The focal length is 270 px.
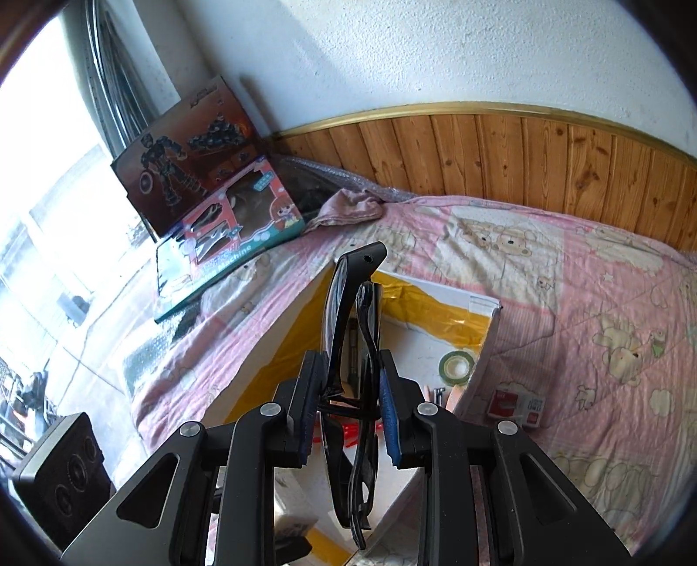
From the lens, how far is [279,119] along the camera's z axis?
0.657 metres

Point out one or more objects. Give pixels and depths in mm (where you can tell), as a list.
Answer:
- pink bear-print quilt (587, 304)
- wood-panelled wall (522, 156): 381 mm

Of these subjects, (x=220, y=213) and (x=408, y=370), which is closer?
(x=408, y=370)

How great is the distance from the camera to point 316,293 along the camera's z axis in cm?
35.8

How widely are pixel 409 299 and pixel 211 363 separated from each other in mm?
407

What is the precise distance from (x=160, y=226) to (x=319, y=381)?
0.863 m

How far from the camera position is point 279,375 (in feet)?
1.123

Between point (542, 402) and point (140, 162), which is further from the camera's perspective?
point (140, 162)

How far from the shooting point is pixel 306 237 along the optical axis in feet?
2.029

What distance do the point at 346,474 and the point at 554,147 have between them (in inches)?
21.85

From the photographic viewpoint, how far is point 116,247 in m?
3.528

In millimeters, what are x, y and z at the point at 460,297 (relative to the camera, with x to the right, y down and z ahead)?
(121, 9, 265)

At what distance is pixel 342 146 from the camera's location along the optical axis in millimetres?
623

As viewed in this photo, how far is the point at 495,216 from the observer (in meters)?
0.472

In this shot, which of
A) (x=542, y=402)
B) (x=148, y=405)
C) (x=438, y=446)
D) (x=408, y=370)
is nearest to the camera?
(x=438, y=446)

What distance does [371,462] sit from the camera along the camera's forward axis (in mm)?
106

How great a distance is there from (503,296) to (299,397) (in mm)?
382

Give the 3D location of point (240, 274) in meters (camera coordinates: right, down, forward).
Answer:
(-0.239, -0.032, 0.582)
